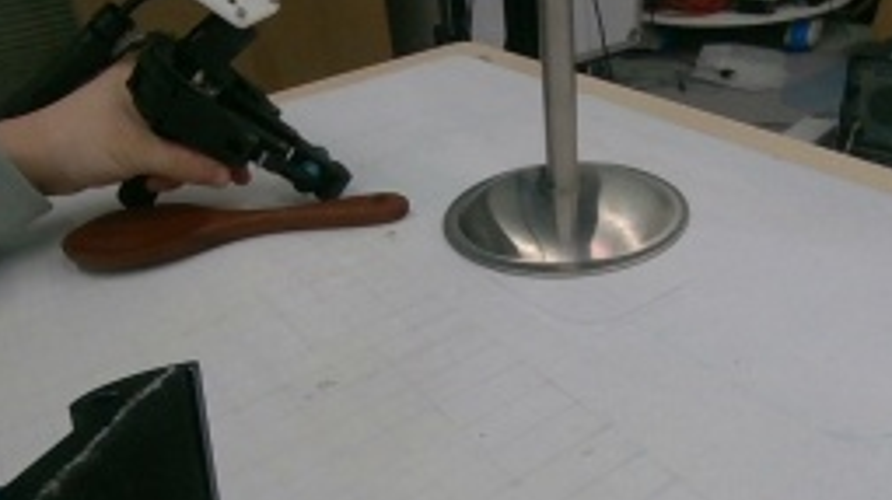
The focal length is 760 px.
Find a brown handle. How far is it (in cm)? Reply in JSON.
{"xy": [145, 236], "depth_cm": 46.6}
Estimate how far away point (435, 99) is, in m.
0.666
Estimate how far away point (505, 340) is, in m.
0.364
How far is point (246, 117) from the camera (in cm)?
48.3
